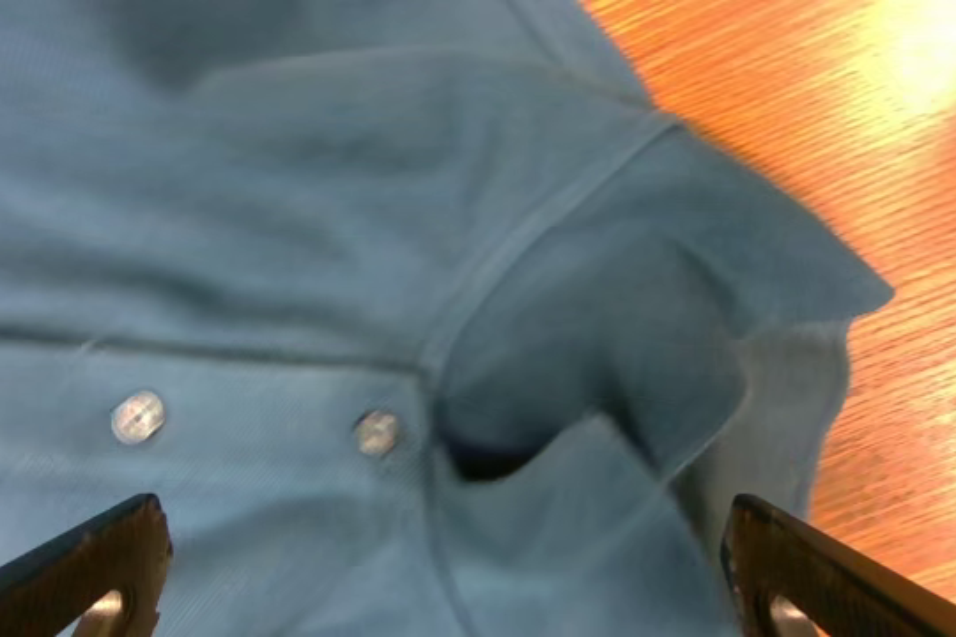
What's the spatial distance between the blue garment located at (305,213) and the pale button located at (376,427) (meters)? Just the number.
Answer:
0.077
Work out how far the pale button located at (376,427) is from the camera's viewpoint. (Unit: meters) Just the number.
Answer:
0.199
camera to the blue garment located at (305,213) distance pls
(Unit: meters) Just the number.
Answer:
0.196
